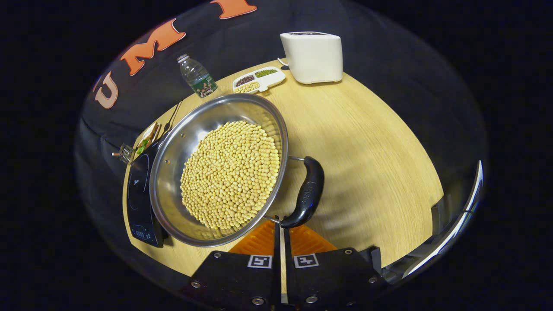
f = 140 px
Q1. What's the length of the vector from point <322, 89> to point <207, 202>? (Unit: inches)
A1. ~13.9 inches

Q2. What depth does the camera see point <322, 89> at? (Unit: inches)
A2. ~10.9 inches

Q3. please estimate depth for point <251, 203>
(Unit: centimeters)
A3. ~17.2 centimeters

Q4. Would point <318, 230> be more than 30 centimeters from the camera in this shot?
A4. No

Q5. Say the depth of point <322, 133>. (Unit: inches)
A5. ~8.6 inches

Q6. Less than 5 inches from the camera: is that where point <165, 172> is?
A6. No

